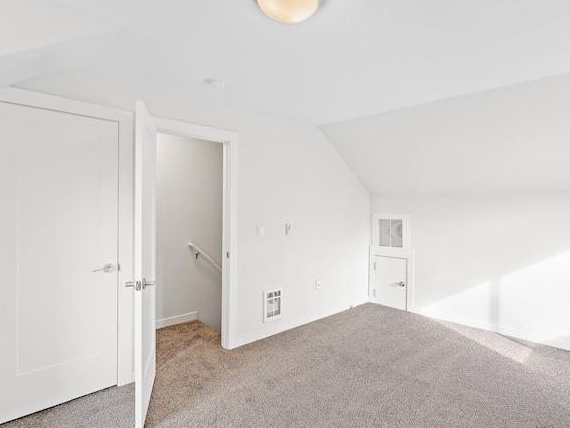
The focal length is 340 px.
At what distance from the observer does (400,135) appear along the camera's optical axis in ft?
12.1

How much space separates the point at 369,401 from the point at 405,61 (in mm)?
2353

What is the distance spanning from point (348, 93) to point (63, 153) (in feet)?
7.40

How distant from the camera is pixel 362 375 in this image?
2787 millimetres

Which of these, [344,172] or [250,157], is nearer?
[250,157]

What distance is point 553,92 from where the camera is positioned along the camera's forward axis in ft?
8.43

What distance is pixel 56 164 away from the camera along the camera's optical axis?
222cm

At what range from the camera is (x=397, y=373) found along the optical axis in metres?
2.83

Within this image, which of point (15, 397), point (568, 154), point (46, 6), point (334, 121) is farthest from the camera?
point (334, 121)

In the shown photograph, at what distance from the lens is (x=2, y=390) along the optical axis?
6.69ft

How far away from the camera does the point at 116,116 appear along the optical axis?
2.46 metres

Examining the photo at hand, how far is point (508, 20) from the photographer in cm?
175

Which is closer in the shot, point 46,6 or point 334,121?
point 46,6

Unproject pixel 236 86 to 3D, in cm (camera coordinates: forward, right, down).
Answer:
(278, -40, -105)

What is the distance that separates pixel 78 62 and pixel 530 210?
4.28 m

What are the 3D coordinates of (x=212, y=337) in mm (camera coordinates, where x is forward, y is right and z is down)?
(3526, -767, 1289)

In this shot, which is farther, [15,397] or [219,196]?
[219,196]

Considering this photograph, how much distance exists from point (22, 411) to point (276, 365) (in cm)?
179

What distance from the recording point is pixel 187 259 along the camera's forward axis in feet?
13.2

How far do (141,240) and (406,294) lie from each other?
366 cm

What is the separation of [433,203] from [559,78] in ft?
6.79

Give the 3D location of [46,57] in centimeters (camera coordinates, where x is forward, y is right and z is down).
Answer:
(173, -126, -83)

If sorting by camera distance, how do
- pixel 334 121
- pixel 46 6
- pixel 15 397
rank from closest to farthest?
pixel 46 6, pixel 15 397, pixel 334 121
